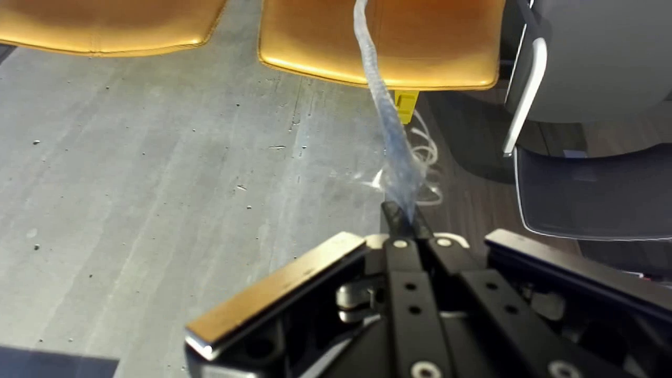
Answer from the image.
At what distance from the camera does the spot at (101, 250) appear?

Depth: 488 mm.

How far into the scene is the spot at (300, 189), counting from the camera?

Somewhere near 551 mm.

Which is nearest the camera out of the spot at (140, 109) and the spot at (189, 210)?

The spot at (189, 210).

Is the spot at (300, 205) less than 310 mm from the camera? Reply YES or NO.

NO

How far is the spot at (42, 312) from me, looking through this camera?

Maybe 441 mm.

